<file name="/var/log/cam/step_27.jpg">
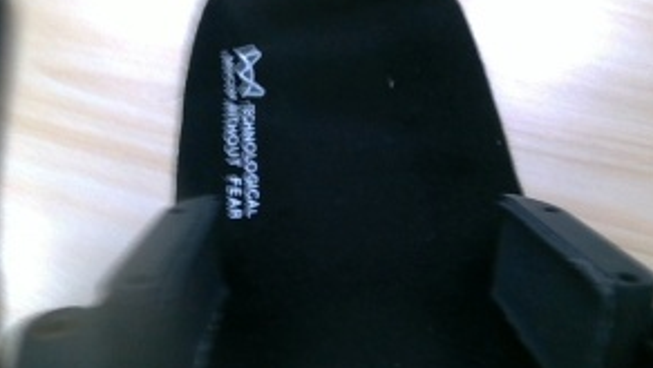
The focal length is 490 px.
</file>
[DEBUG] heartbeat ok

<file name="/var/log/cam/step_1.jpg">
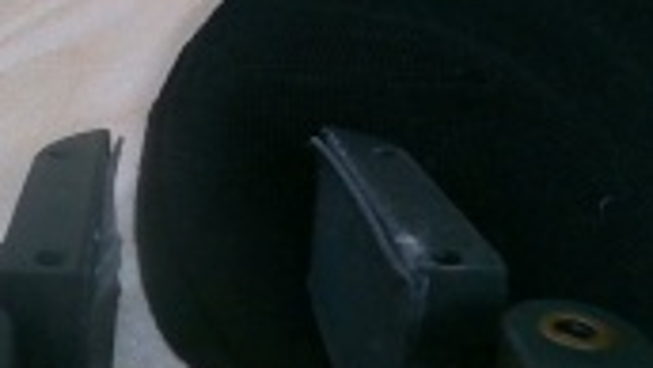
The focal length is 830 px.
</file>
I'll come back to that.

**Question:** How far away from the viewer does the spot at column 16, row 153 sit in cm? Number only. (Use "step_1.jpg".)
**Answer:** 11.6

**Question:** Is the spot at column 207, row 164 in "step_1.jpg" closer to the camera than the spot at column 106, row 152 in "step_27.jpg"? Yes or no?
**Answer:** yes

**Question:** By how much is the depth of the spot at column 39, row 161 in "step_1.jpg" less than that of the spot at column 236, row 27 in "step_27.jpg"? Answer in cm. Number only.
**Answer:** 6.0

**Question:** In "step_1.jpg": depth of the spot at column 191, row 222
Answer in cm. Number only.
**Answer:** 9.7

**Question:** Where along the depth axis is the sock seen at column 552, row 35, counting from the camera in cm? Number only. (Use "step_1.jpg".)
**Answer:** 13.2

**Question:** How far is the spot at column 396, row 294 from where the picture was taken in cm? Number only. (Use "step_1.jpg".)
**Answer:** 7.8

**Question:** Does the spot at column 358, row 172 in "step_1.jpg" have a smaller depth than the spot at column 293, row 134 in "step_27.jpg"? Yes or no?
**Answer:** yes

